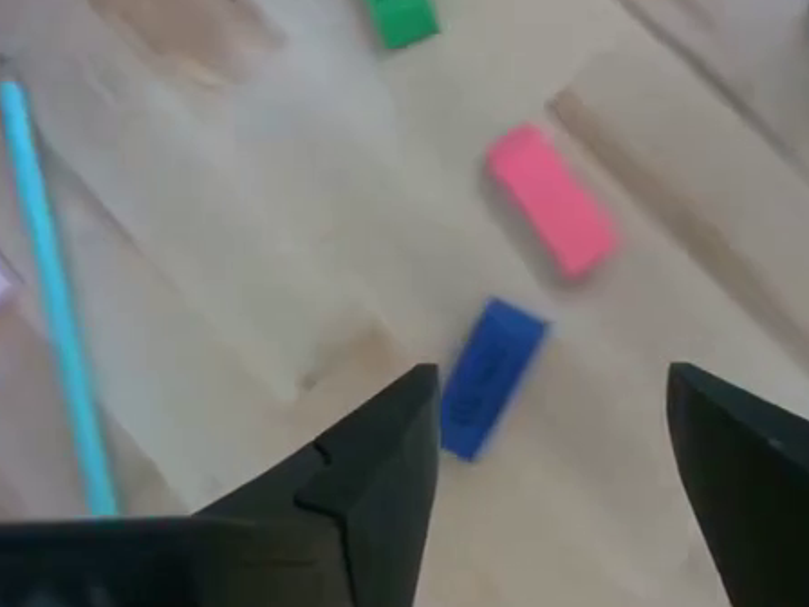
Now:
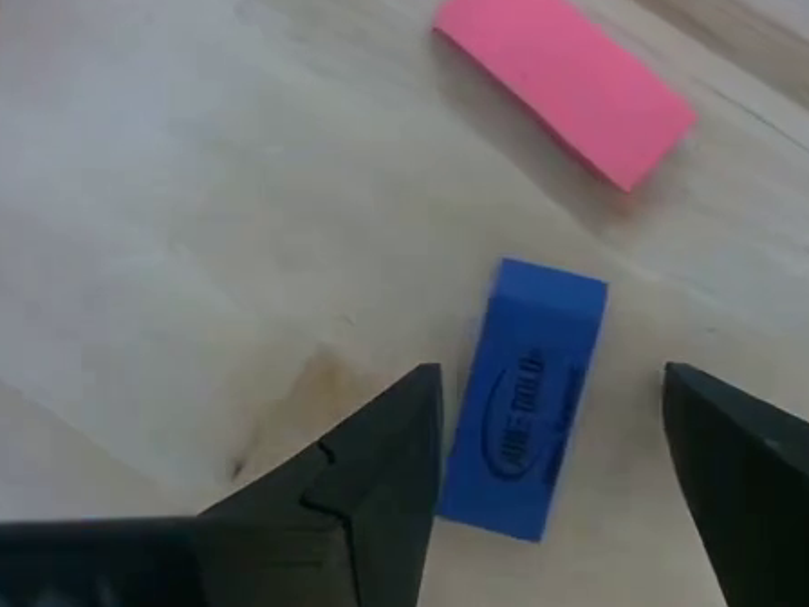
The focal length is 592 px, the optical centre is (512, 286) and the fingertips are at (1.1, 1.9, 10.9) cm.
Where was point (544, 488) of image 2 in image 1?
[484, 433]
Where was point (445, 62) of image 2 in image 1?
[487, 178]
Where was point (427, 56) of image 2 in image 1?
[478, 173]
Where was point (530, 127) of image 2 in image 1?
[526, 224]
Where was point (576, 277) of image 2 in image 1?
[532, 315]
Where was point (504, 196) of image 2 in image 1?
[498, 259]
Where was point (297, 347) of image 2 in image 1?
[359, 316]
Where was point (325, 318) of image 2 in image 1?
[381, 303]
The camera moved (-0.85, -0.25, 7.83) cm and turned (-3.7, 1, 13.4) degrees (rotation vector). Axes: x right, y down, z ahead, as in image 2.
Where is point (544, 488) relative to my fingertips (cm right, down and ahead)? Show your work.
In image 1: (484, 433)
Lens distortion: small
Without the rotation = (484, 433) rotated by (3.7, -1, -13.4) degrees = (504, 397)
Parallax in y = 397 - 488 = -91 px
Pixels from centre = 397 - 286 = 111 px
Depth = (focal length · move down - pixels from centre · move ahead) / parallax = (592 · (-0.25) - 111 · 7.83) / (-91) = (-148 - 869.13) / (-91) = -1017.13 / (-91) = 11.2 cm
Right of the camera = (x - centre x) · depth / focal length = (544 - 512) · 11.2 / 592 = 0.6 cm
Down from the camera = (y - centre y) · depth / focal length = (488 - 286) · 11.2 / 592 = 3.8 cm
Offset = (right, down, depth) - fingertips = (0.6, 3.8, 11.2) - (1.1, 1.9, 10.9) = (-0.5, 1.9, 0.3) cm
If I closed now, would that point be between the fingertips? no
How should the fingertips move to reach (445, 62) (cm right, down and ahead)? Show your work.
In image 1: (487, 178)
Lens distortion: small
Without the rotation = (487, 178) rotated by (3.7, -1, -13.4) degrees = (447, 148)
Parallax in y = 148 - 62 = 86 px
Pixels from centre = 148 - 286 = -138 px
Depth = (focal length · move down - pixels from centre · move ahead) / parallax = (592 · (-0.25) - (-138) · 7.83) / 86 = (-148 - (-1080.54)) / 86 = 932.54 / 86 = 10.8 cm
Right of the camera = (x - centre x) · depth / focal length = (445 - 512) · 10.8 / 592 = -1.2 cm
Down from the camera = (y - centre y) · depth / focal length = (62 - 286) · 10.8 / 592 = -4.1 cm
Offset = (right, down, depth) - fingertips = (-1.2, -4.1, 10.8) - (1.1, 1.9, 10.9) = (-2.3, -6.0, -0.1) cm
If I closed now, would that point be between the fingertips? no
